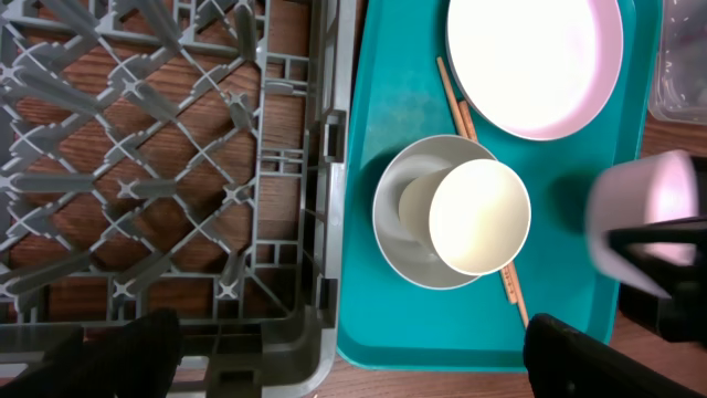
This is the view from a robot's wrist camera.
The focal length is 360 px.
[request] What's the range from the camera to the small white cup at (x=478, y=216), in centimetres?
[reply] 24.0cm.
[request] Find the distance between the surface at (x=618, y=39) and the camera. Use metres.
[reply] 0.341m.
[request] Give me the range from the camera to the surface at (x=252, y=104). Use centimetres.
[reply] 27.9cm.
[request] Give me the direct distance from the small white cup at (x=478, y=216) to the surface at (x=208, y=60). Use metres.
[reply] 0.229m.
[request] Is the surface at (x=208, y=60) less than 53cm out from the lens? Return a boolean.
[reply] True
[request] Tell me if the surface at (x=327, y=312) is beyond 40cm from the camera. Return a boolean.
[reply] False
